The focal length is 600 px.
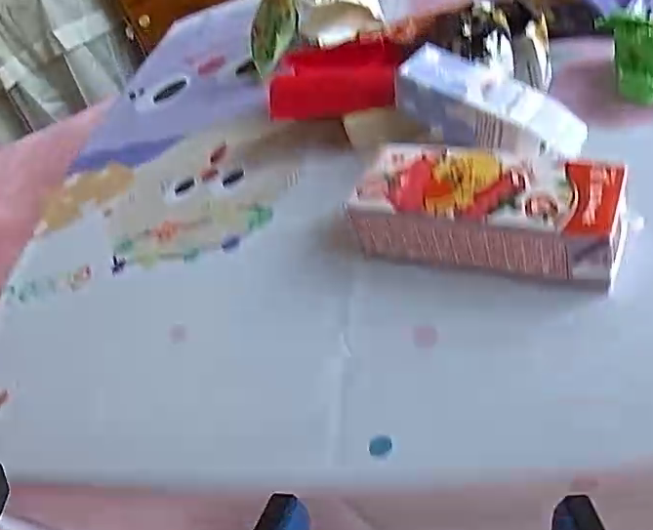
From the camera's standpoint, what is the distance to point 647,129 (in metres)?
0.331

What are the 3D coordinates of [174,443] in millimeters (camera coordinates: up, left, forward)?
(-89, 81, 294)

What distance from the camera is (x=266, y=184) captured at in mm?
416

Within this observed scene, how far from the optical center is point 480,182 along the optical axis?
0.933 ft

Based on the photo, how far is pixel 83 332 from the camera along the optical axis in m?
0.385

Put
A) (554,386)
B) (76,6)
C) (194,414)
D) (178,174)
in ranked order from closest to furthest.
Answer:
(554,386) → (194,414) → (178,174) → (76,6)

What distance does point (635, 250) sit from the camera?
0.273 metres

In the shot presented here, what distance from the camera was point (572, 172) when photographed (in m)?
0.269

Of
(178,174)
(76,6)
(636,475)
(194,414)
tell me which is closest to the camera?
(636,475)

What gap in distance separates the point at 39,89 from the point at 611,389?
71.30 inches

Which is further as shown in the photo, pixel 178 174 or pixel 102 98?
pixel 102 98

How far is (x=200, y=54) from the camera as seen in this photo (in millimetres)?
656

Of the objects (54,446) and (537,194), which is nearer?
(537,194)

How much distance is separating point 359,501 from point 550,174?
17.6cm

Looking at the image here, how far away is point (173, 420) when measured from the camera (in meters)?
0.304

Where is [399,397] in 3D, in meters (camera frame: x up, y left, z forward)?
(-0.060, -0.032, 0.265)

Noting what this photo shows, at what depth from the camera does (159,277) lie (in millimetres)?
391

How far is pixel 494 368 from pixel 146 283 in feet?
0.786

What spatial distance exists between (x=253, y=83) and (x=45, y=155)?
0.648 metres

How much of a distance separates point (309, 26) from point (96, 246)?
0.262m

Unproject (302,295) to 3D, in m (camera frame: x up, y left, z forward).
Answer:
(-0.016, 0.013, 0.331)

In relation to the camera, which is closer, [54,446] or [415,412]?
[415,412]

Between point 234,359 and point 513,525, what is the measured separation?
0.545ft
